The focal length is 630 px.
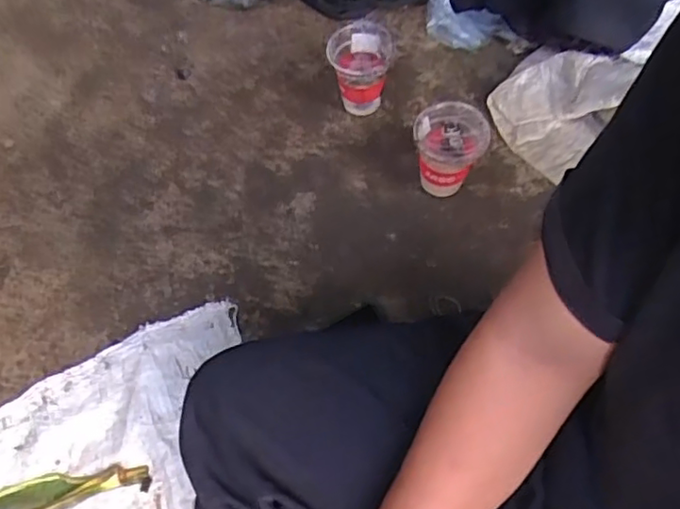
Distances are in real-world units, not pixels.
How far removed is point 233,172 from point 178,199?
0.087m

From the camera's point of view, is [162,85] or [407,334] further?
[162,85]

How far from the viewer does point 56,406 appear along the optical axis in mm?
762

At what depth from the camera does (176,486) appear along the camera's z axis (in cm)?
70.4

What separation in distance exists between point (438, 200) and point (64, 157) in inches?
21.55

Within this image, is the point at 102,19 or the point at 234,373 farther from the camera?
the point at 102,19

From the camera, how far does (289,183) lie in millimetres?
908

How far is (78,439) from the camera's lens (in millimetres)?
742

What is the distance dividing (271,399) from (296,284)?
1.058 feet

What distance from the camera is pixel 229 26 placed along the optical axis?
1.040 meters

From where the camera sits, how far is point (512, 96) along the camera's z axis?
0.946 meters

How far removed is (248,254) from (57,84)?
42.9 cm

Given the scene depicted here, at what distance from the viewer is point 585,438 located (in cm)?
44.3

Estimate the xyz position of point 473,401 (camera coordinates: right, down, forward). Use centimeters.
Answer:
(9.1, 9.9, 43.0)

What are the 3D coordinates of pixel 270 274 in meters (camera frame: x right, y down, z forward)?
(-0.092, 0.027, 0.828)

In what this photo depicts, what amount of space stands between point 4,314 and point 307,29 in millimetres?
646

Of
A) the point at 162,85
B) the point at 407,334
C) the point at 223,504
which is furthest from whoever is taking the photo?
the point at 162,85

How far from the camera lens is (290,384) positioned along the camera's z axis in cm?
51.9

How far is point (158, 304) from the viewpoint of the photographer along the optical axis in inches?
32.00

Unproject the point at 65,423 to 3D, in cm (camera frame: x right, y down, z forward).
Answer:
(-32.9, 20.3, 74.9)

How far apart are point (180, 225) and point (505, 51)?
1.951 feet

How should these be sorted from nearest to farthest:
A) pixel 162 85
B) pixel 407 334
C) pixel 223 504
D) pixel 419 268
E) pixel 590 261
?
pixel 590 261
pixel 223 504
pixel 407 334
pixel 419 268
pixel 162 85
